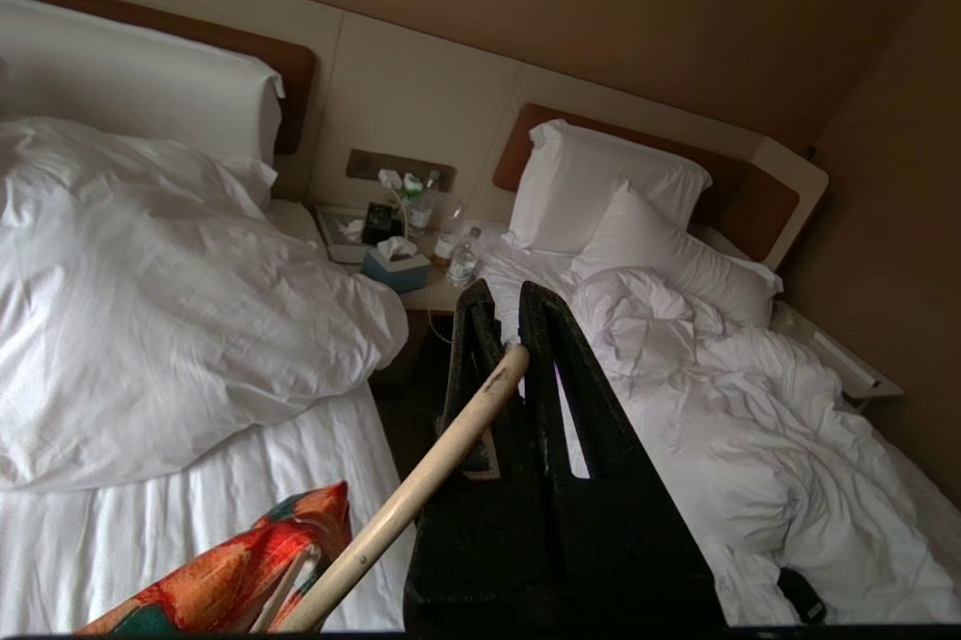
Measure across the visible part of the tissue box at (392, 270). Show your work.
Physical span: about 18.5 cm
Edge pixels: (362, 266), (427, 276)
Span in the image = sqrt((427 - 362)^2 + (276 - 266)^2) = 66 px
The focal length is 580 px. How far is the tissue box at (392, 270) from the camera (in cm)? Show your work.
Depth = focal length * physical span / span in the image = 580 * 18.5 / 66 = 162.6 cm
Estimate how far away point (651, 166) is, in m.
1.988
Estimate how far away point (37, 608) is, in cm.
71.4
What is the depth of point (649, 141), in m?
2.056
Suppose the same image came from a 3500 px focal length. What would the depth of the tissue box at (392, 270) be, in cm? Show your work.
Depth = focal length * physical span / span in the image = 3500 * 18.5 / 66 = 981.1 cm
